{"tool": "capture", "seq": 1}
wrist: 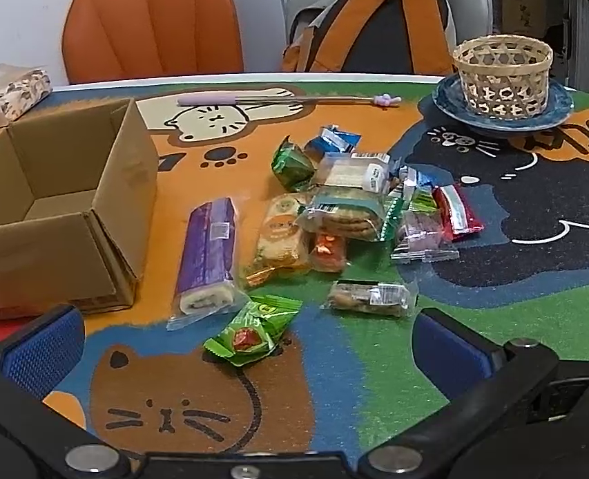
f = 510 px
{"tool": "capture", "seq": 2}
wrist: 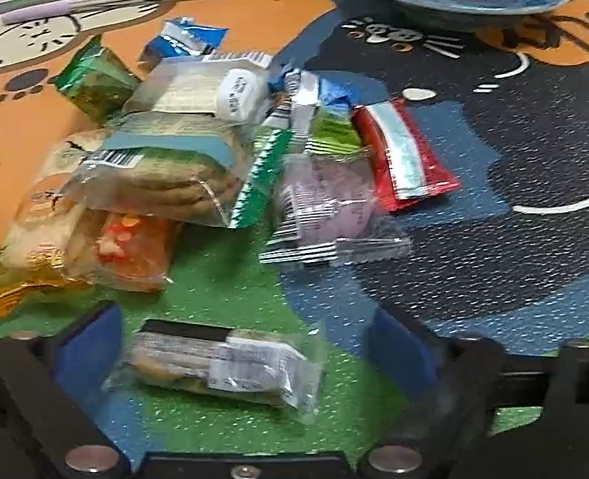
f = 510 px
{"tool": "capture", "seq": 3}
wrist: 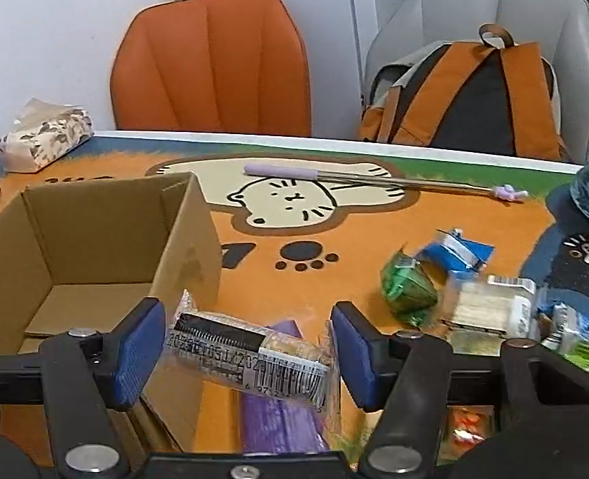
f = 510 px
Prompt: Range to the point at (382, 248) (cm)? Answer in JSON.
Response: {"answer_cm": 44.3}

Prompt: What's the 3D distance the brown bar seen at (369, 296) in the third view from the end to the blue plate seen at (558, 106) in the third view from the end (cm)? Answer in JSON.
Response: {"answer_cm": 33.4}

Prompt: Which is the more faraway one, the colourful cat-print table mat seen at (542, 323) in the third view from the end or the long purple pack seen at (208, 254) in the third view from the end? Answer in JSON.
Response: {"answer": "long purple pack"}

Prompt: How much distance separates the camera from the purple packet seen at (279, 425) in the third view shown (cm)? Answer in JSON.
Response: {"answer_cm": 26.6}

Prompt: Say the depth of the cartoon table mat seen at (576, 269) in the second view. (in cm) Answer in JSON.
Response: {"answer_cm": 17.6}

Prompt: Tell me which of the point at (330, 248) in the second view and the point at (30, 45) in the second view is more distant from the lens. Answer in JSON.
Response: {"answer": "point at (30, 45) in the second view"}

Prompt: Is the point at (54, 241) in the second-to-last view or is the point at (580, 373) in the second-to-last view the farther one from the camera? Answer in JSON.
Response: {"answer": "point at (54, 241) in the second-to-last view"}

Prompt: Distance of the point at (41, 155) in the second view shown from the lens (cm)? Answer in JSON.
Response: {"answer_cm": 26.1}

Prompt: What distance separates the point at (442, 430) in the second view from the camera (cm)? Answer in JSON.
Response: {"answer_cm": 6.8}

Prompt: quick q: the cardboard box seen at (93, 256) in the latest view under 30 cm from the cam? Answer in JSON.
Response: {"answer": false}

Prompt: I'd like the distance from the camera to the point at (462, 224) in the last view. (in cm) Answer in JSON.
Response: {"answer_cm": 45.9}

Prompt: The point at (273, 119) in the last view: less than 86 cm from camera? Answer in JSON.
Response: {"answer": false}

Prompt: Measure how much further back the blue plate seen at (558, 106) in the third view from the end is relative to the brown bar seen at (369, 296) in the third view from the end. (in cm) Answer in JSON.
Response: {"answer_cm": 14.6}

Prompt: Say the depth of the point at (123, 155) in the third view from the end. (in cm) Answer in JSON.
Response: {"answer_cm": 42.1}

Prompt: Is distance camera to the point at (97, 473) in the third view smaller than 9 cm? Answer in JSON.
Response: {"answer": true}

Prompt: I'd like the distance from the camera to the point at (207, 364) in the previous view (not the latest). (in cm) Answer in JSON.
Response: {"answer_cm": 14.6}

